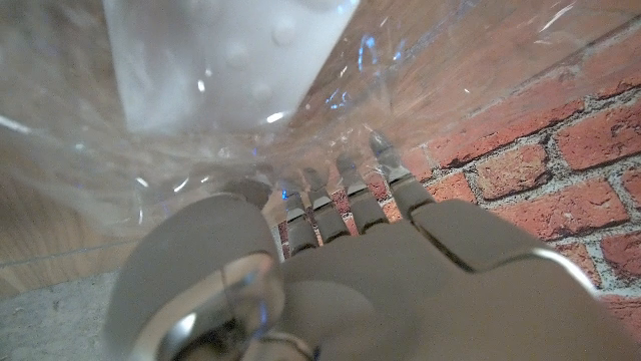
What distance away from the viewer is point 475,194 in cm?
37.0

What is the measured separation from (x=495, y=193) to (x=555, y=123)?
0.359 feet

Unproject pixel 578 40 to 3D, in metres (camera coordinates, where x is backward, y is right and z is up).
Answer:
(-0.257, 0.303, 0.154)

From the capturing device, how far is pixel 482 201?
1.197ft

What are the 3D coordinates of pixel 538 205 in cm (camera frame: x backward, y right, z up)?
(-32.2, 32.2, -2.5)

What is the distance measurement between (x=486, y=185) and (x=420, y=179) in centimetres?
10.0

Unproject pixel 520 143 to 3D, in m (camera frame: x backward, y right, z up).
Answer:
(-0.330, 0.303, 0.058)

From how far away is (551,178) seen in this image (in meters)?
0.31

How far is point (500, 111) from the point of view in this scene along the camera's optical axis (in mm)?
340

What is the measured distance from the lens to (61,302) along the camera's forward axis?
444 millimetres

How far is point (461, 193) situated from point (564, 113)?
0.15 meters

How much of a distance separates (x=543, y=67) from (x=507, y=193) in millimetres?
160

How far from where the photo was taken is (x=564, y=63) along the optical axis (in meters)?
0.29

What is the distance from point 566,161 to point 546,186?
0.116 feet

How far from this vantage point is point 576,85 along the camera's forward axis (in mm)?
290

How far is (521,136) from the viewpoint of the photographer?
329mm

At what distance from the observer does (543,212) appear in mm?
319

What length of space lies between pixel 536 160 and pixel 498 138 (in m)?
0.05
